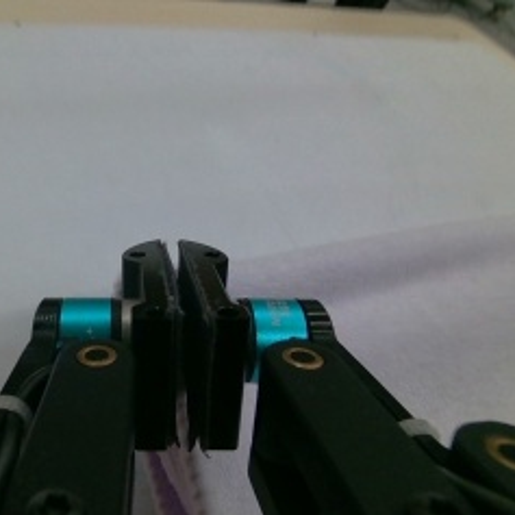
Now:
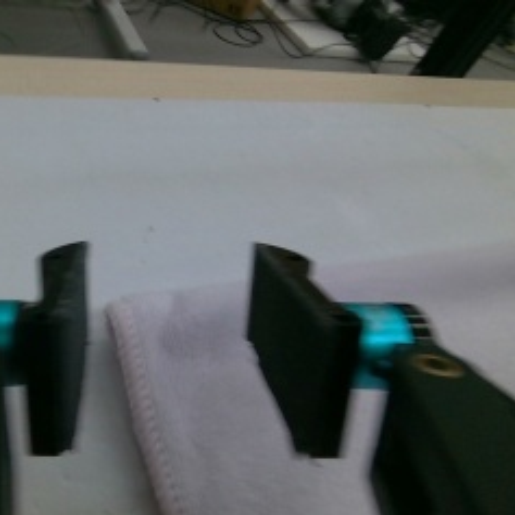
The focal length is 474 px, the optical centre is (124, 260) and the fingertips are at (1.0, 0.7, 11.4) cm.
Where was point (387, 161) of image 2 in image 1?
[265, 88]
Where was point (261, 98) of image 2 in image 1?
[138, 24]
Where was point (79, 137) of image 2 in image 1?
out of view
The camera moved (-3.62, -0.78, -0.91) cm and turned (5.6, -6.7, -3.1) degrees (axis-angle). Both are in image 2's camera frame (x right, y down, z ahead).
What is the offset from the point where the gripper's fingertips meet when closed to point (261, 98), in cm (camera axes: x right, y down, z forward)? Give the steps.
Same point in image 1: (138, 24)
Lens distortion: small
Corrected for the turn = (138, 24) rotated by (-5.6, 6.7, 3.1) degrees = (203, 80)
Shift in x = 203 - 261 = -58 px
Pixels from centre = 203 - 124 = 79 px
Depth = (focal length · move right - pixels from centre · move ahead) / shift = (474 · (-3.62) - 79 · (-0.91)) / (-58) = (-1715.88 - (-71.89)) / (-58) = -1643.99 / (-58) = 28.3 cm
Right of the camera = (x - centre x) · depth / focal length = (261 - 124) · 28.3 / 474 = 8.2 cm
Down from the camera = (y - centre y) · depth / focal length = (98 - 260) · 28.3 / 474 = -9.7 cm
Offset = (right, down, depth) - fingertips = (8.2, -9.7, 28.3) - (1.0, 0.7, 11.4) = (7.2, -10.4, 16.9) cm
Between the fingers? no
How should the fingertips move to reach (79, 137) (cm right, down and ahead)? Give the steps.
Same point in image 1: out of view, so can't triangulate
Estimated depth ≈ 21.9 cm
Right of the camera = (x - centre x) · depth / focal length = (79 - 124) · 21.9 / 474 = -2.1 cm
Down from the camera = (y - centre y) · depth / focal length = (137 - 260) · 21.9 / 474 = -5.7 cm
Offset = (right, down, depth) - fingertips = (-2.1, -5.7, 21.9) - (1.0, 0.7, 11.4) = (-3.1, -6.4, 10.5) cm
Between the fingers? no
